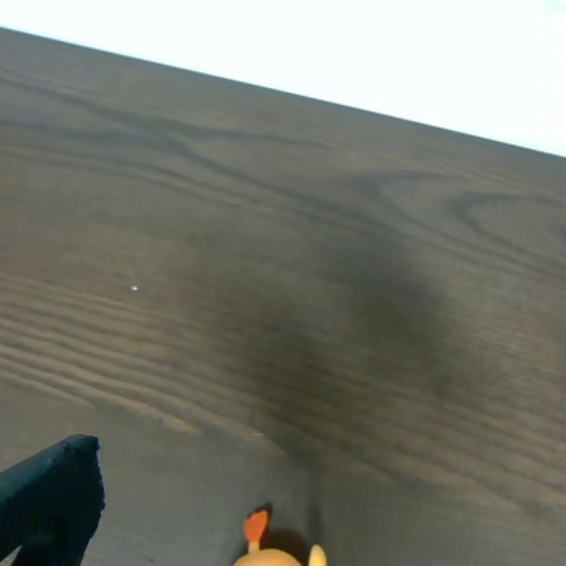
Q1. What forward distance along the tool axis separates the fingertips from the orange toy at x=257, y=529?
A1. About 143 millimeters.

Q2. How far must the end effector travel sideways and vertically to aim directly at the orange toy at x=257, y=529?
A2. Left: 50 millimeters and down: 200 millimeters.

